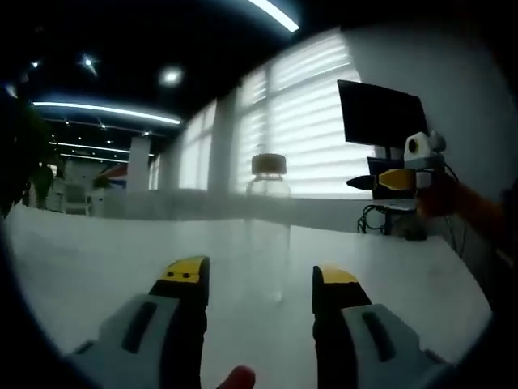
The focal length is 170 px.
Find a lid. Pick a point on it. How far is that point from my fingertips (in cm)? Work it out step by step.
Where the fingertips would meet: pixel (261, 256), depth ≈ 12.4 cm
Lid: pixel (272, 164), depth ≈ 21.9 cm
Forward = object depth − fingertip depth = 21.9 − 12.4 = 9.5 cm
Right of the fingertips ≈ 1.3 cm
Down from the fingertips ≈ -8.5 cm
Distance = √(forward² + right² + down²) = √(9.5² + 1.3² + (-8.5)²) = 12.8 cm
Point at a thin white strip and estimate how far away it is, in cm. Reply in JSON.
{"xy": [160, 119], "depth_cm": 323.4}
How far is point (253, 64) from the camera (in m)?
2.230
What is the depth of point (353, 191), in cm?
122.8
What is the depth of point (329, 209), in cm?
126.6
